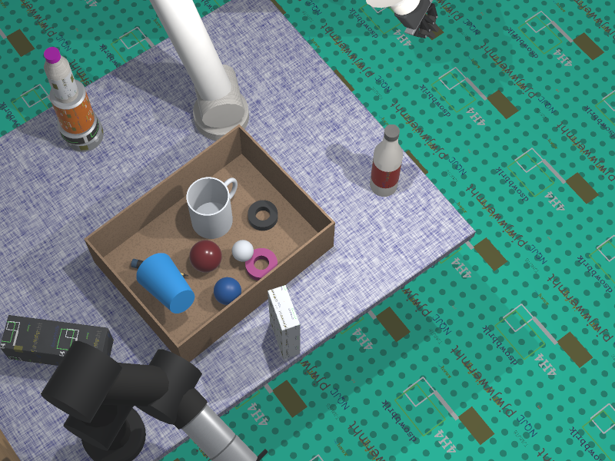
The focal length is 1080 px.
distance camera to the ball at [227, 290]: 2.2m
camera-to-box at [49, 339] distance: 2.1m
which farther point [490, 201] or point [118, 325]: point [490, 201]
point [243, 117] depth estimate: 2.3m
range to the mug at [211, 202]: 2.3m
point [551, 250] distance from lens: 3.0m
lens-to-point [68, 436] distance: 2.1m
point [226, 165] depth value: 2.3m
